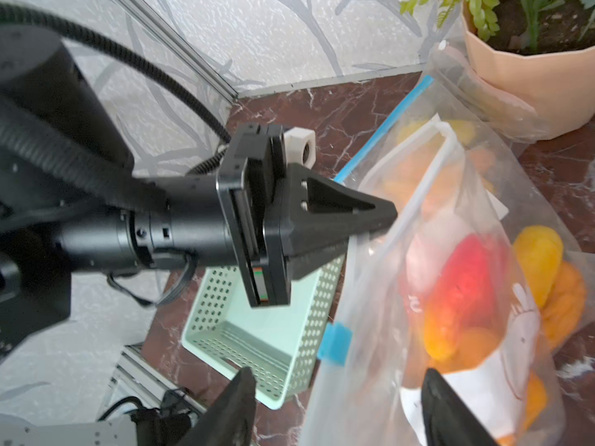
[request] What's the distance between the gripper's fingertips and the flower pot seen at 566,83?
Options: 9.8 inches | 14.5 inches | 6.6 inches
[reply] 14.5 inches
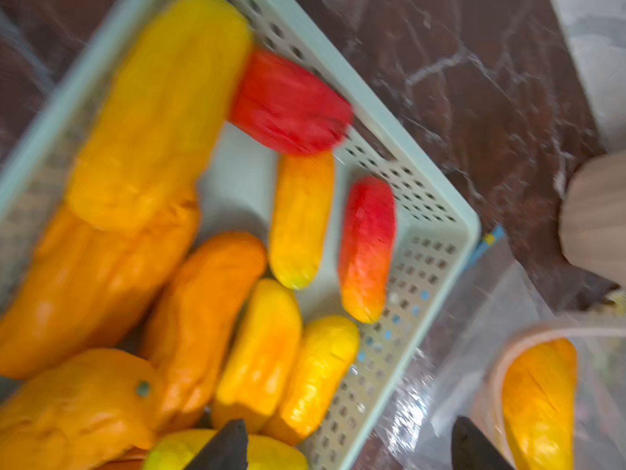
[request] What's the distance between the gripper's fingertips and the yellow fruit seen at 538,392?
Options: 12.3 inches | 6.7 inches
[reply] 6.7 inches
